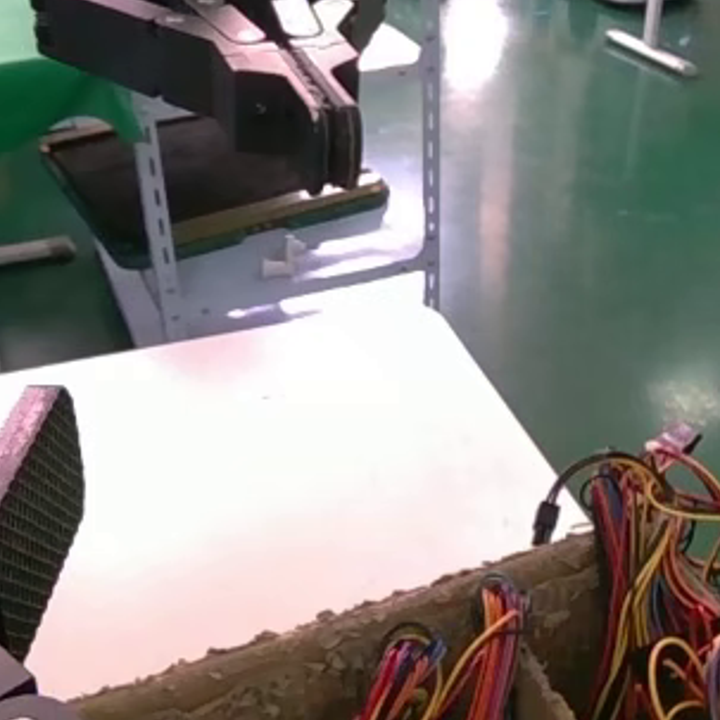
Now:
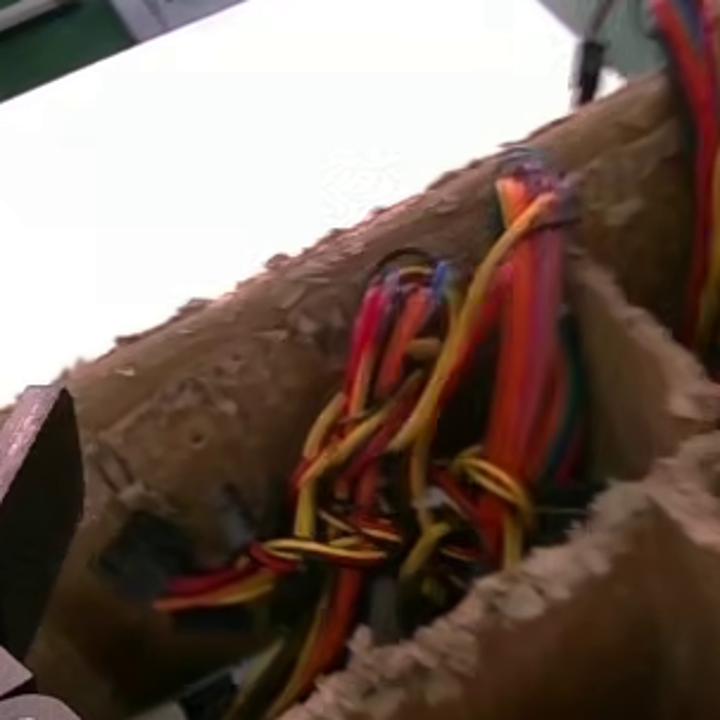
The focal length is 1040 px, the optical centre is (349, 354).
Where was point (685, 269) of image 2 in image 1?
[592, 671]
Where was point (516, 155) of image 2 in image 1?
[496, 576]
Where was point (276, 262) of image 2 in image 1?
[325, 616]
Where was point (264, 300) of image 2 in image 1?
[315, 641]
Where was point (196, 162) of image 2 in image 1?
[194, 461]
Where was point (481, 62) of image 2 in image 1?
[442, 428]
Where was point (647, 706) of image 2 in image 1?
out of view
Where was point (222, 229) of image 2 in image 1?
[209, 525]
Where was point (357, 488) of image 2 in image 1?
out of view
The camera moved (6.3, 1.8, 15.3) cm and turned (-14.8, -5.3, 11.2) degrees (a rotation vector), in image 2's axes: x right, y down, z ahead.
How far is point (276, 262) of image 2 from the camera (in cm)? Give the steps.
Match in image 1: (325, 616)
Lens distortion: small
Without the rotation = (325, 616) rotated by (14.8, 5.3, -11.2) degrees = (445, 334)
Disparity in x = 445 - 276 = 169 px
Pixels from centre = 445 - 349 = 96 px
Depth = (focal length * move right - pixels from centre * move ahead) / disparity = (1040 * 6.3 - 96 * 15.3) / 169 = (6552 - 1468.8) / 169 = 5083.2 / 169 = 30.1 cm
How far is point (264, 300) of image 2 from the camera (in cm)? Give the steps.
Match in image 1: (315, 641)
Lens distortion: small
Without the rotation = (315, 641) rotated by (14.8, 5.3, -11.2) degrees = (440, 359)
Disparity in x = 440 - 264 = 176 px
Pixels from centre = 440 - 349 = 91 px
Depth = (focal length * move right - pixels from centre * move ahead) / disparity = (1040 * 6.3 - 91 * 15.3) / 176 = (6552 - 1392.3) / 176 = 5159.7 / 176 = 29.3 cm
